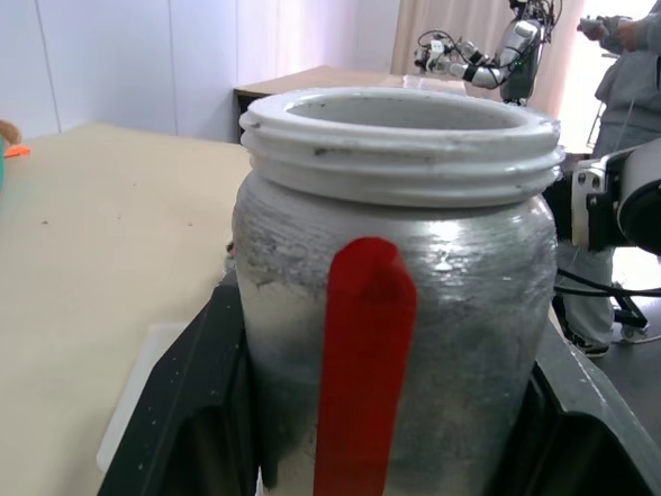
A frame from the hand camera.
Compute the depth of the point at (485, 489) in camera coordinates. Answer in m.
Around 0.066 metres.
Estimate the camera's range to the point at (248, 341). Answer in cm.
About 6.5 centimetres from the camera.
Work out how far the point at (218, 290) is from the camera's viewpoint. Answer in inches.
Roughly 3.0 inches.
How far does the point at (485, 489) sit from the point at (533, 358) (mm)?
The distance is about 22 millimetres.
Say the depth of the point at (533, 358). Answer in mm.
62 millimetres or so.
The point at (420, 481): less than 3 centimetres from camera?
Nope.
